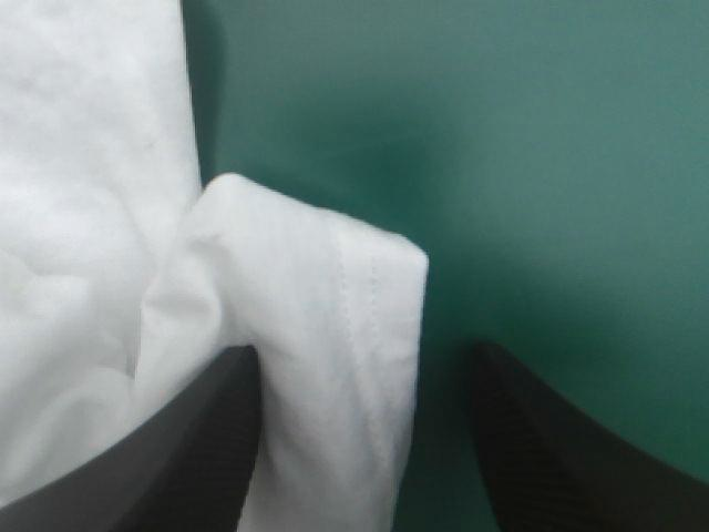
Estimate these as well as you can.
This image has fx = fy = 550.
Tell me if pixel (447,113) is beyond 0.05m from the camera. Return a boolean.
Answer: true
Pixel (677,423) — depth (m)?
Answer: 0.120
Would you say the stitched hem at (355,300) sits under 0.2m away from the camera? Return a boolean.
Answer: true
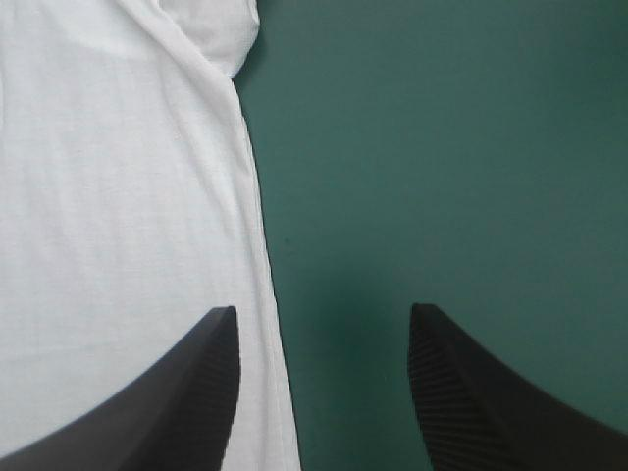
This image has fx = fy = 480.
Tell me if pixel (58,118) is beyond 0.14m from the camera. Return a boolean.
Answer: true
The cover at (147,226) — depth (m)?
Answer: 0.324
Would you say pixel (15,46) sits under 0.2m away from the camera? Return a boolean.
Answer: false
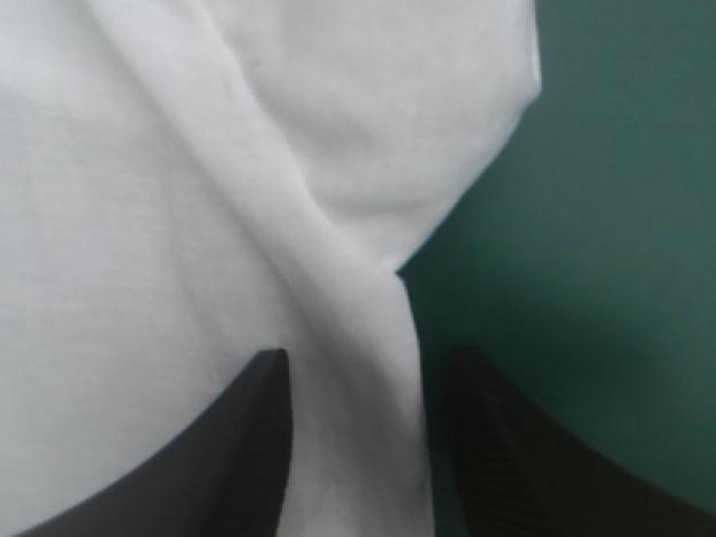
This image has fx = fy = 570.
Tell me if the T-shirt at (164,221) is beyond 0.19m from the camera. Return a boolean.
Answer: false
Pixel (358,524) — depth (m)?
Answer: 0.133
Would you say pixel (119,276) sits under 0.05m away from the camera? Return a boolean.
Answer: false
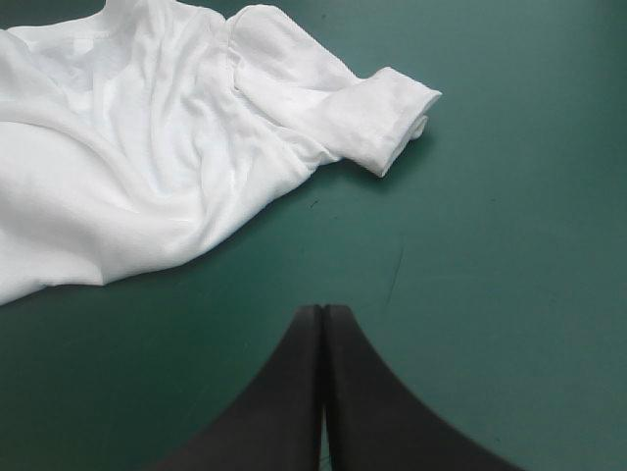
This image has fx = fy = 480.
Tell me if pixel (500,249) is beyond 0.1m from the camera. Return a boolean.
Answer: true
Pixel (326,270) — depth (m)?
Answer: 0.268
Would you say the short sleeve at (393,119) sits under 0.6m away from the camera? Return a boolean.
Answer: true
